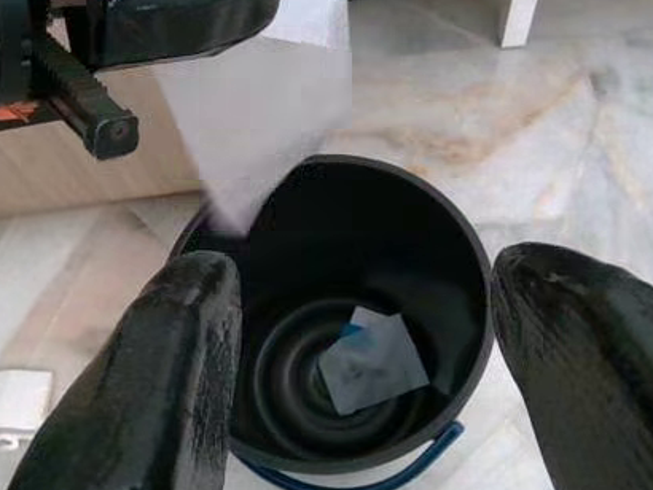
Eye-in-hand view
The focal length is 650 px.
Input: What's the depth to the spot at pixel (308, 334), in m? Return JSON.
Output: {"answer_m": 0.813}
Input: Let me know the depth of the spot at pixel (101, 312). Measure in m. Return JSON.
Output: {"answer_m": 0.865}
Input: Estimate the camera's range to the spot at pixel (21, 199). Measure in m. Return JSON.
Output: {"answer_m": 0.824}
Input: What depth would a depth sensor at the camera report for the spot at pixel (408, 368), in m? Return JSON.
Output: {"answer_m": 0.777}
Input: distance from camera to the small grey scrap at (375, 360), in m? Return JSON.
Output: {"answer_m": 0.786}
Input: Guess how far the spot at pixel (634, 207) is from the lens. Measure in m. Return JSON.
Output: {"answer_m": 0.867}
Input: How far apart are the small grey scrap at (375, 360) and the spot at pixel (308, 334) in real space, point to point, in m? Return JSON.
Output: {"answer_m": 0.091}
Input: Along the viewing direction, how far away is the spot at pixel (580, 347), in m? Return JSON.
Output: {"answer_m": 0.074}
